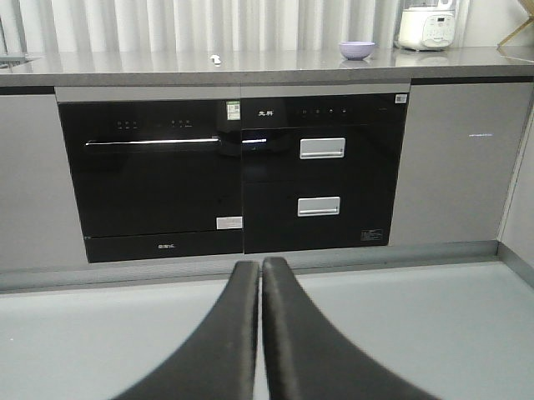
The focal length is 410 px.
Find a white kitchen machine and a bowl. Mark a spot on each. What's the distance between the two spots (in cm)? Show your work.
White kitchen machine: at (425, 28), depth ≈ 175.5 cm
Bowl: at (358, 50), depth ≈ 151.8 cm
Gap across the image ≈ 38.0 cm
Depth gap = 175.5 - 151.8 = 23.7 cm
Distance = √(gap across the image² + depth gap²) = √(38.0² + 23.7²) = 44.8 cm
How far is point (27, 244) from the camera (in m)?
1.51
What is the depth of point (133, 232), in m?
1.54
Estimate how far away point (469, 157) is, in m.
1.56
